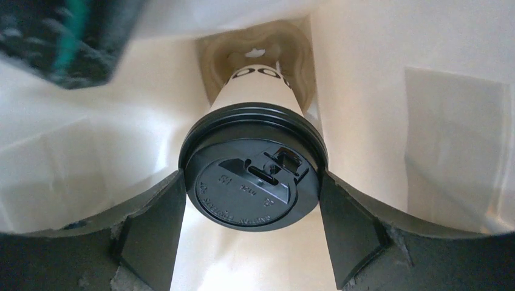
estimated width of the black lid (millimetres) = 75
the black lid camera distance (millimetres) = 132
